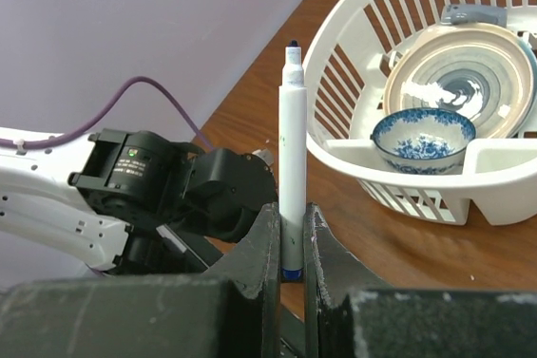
**Question:** The white pen @ 292,139, length end to end?
**Answer:** around 0.080 m

**Question:** Estimate depth: the white pen @ 292,139.
**Answer:** around 0.122 m

